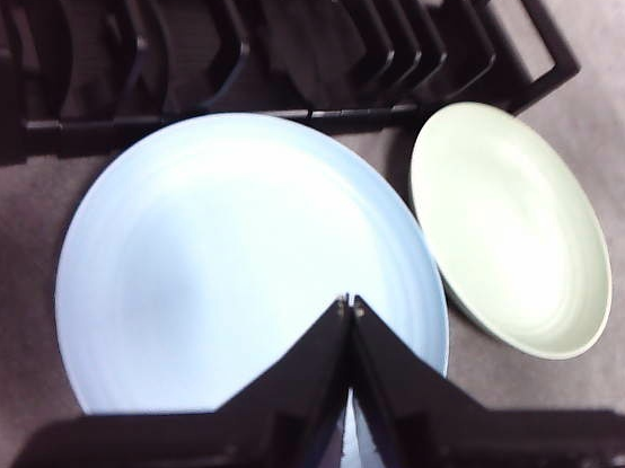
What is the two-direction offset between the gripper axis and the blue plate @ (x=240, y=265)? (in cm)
left 5.8 / down 5.2
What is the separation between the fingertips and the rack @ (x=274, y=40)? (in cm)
24.6
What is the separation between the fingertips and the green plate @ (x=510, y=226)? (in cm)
30.4
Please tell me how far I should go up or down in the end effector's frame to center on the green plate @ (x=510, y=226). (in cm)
down 8.3
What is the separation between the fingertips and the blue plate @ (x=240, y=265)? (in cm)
15.2
